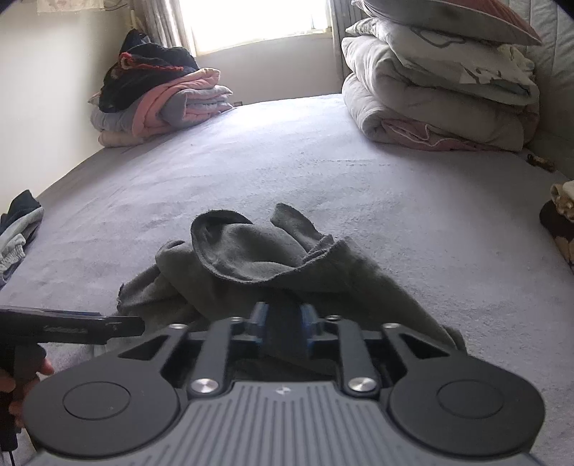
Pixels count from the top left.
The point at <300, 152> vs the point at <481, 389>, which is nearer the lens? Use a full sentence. In this photo, of the point at <300, 152> and the point at <481, 389>, the one closer to the camera is the point at <481, 389>.
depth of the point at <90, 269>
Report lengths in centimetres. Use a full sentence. The point at <90, 269> appears at a camera distance of 35.5 centimeters.
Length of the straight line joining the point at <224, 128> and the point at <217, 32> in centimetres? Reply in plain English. Straight-line distance, the point at <224, 128> to the point at <217, 32>: 196.8 centimeters.
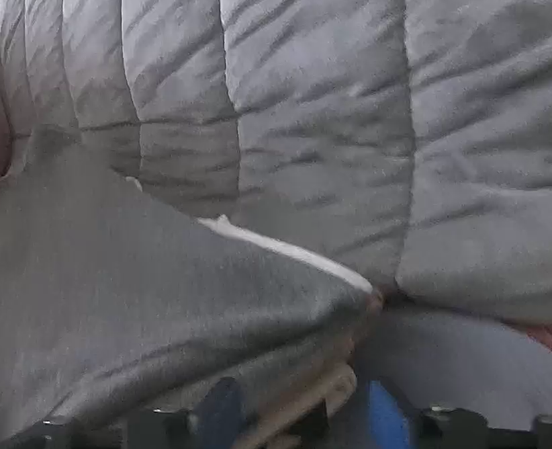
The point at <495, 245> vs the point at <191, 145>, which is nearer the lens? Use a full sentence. In this photo, of the point at <495, 245> and the point at <191, 145>, the one closer to the camera is the point at <495, 245>.
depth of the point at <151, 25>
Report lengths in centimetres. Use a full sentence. The point at <151, 25> appears at a camera distance of 38.1 centimeters.
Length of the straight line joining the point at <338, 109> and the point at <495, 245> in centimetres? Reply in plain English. Straight-line distance, the point at <338, 109> to the point at <495, 245>: 11.4 centimeters.
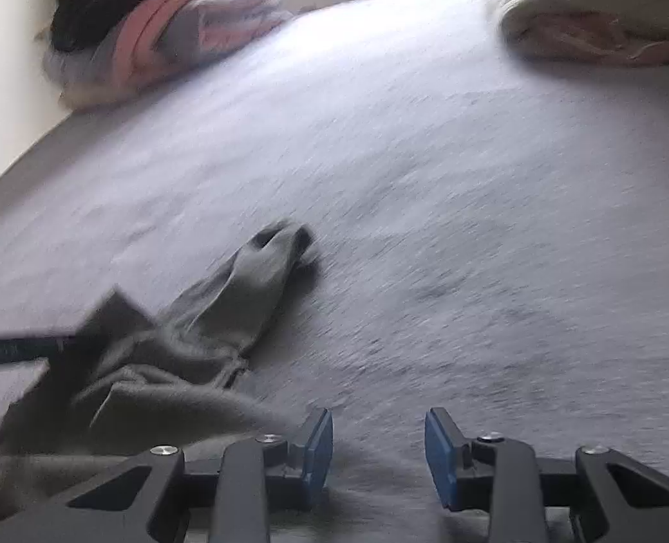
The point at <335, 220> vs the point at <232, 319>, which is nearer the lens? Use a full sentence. In this photo, of the point at <335, 220> and the point at <232, 319>, the one closer to the camera is the point at <232, 319>.
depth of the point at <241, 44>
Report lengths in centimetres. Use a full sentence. The point at <241, 44> appears at a camera distance of 126.2 centimeters.
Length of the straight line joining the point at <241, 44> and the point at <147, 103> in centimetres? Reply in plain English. Straight-line distance, the point at <241, 44> to the point at <147, 103>: 35.1 centimeters.
